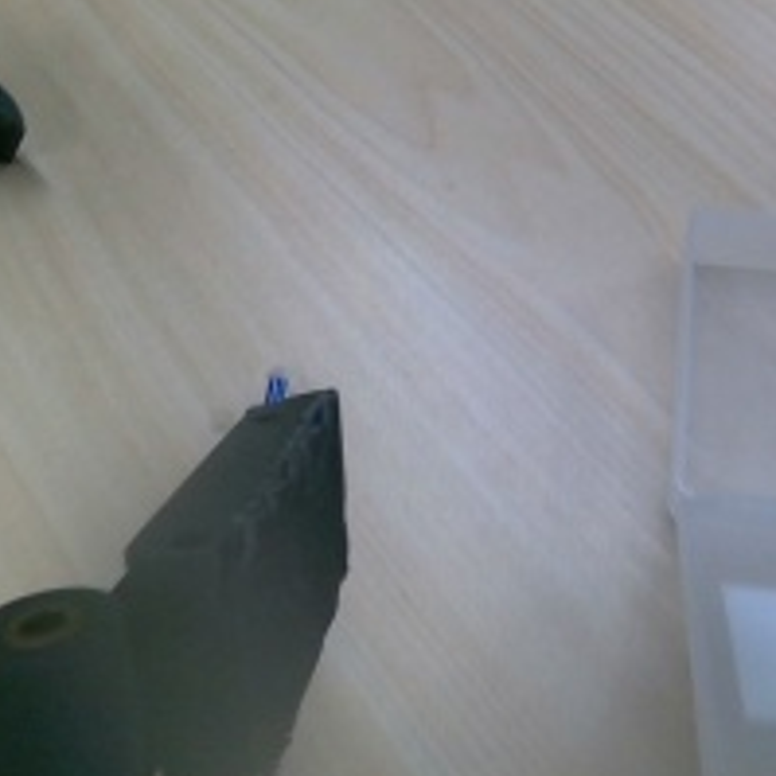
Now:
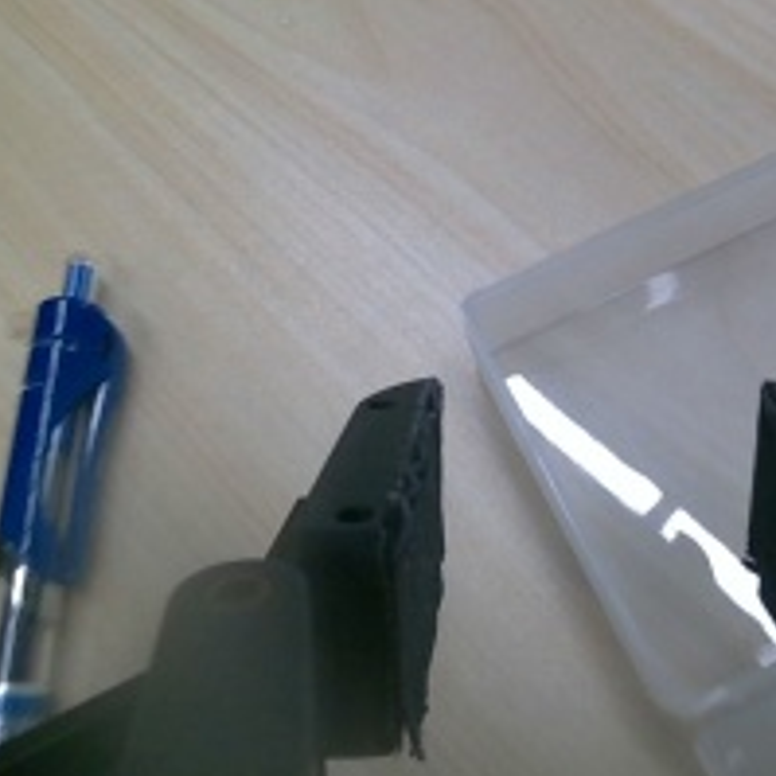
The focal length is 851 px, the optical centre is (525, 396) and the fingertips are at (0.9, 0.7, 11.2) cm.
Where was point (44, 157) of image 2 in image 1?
[245, 279]
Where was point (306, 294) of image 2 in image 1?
[458, 419]
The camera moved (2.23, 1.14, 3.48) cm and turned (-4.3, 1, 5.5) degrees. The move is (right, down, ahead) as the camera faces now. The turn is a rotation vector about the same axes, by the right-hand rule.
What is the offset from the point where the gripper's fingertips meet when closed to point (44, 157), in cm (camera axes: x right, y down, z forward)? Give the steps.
Same point in image 1: (245, 279)
Lens distortion: small
Corrected for the turn = (245, 279) rotated by (4.3, -1, -5.5) degrees = (212, 241)
Shift in x = 212 - 44 = 168 px
Pixels from centre = 212 - 525 = -313 px
Depth = (focal length × move right - pixels from centre × move ahead) / shift = (851 × 2.23 - (-313) × 3.48) / 168 = (1897.73 - (-1089.24)) / 168 = 2986.97 / 168 = 17.8 cm
Right of the camera = (x - centre x) × depth / focal length = (44 - 525) × 17.8 / 851 = -10.1 cm
Down from the camera = (y - centre y) × depth / focal length = (157 - 396) × 17.8 / 851 = -5.0 cm
Offset = (right, down, depth) - fingertips = (-10.1, -5.0, 17.8) - (0.9, 0.7, 11.2) = (-11.0, -5.7, 6.6) cm
Is that point where the fingertips would close? no
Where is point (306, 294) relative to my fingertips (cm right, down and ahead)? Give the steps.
Same point in image 1: (458, 419)
Lens distortion: small
Corrected for the turn = (458, 419) rotated by (4.3, -1, -5.5) degrees = (442, 362)
Shift in x = 442 - 306 = 136 px
Pixels from centre = 442 - 525 = -83 px
Depth = (focal length × move right - pixels from centre × move ahead) / shift = (851 × 2.23 - (-83) × 3.48) / 136 = (1897.73 - (-288.84)) / 136 = 2186.57 / 136 = 16.1 cm
Right of the camera = (x - centre x) × depth / focal length = (306 - 525) × 16.1 / 851 = -4.1 cm
Down from the camera = (y - centre y) × depth / focal length = (294 - 396) × 16.1 / 851 = -1.9 cm
Offset = (right, down, depth) - fingertips = (-4.1, -1.9, 16.1) - (0.9, 0.7, 11.2) = (-5.0, -2.6, 4.9) cm
Is that point where the fingertips would close? no
